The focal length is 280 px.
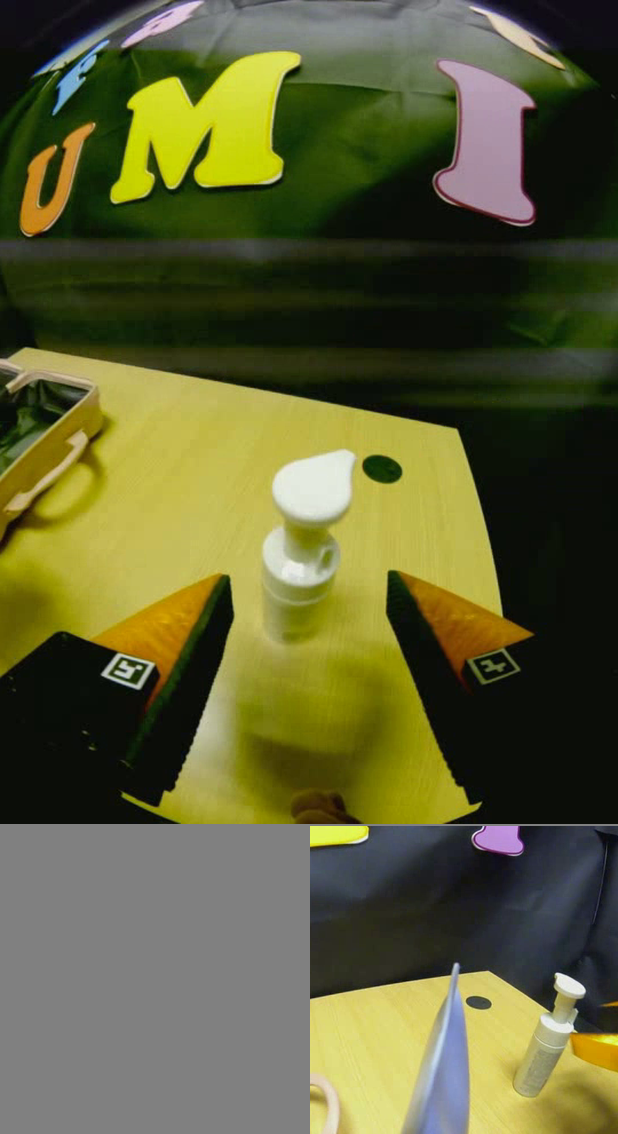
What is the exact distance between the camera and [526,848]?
583 mm

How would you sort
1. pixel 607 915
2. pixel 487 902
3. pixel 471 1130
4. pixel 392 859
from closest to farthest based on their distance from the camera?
pixel 471 1130 → pixel 392 859 → pixel 487 902 → pixel 607 915

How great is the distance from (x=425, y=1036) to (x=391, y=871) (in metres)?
0.350

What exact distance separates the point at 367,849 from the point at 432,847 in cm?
12.7

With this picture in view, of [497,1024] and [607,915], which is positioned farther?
[607,915]

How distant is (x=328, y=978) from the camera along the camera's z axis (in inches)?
18.99

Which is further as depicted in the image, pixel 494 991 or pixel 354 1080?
pixel 494 991

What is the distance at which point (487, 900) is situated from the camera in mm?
596

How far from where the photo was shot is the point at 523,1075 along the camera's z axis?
0.336 metres

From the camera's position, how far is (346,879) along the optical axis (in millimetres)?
416

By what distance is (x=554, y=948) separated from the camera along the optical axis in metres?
0.798

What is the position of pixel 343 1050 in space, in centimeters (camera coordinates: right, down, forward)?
(-18.5, 11.6, 36.9)

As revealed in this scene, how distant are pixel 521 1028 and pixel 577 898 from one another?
52.7cm

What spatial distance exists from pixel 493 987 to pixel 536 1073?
13.57 inches

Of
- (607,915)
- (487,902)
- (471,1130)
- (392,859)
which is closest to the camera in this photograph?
(471,1130)

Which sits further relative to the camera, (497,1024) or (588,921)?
(588,921)

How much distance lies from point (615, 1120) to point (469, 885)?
0.569m

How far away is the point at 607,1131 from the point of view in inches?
11.62

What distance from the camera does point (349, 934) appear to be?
46.9 centimetres

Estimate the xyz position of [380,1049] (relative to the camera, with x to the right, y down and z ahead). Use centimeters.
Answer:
(-12.8, 11.9, 38.6)

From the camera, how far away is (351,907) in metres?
0.445

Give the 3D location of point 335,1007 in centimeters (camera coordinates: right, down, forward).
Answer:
(-24.4, 5.0, 47.2)

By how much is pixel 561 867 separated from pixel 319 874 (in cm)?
59.7
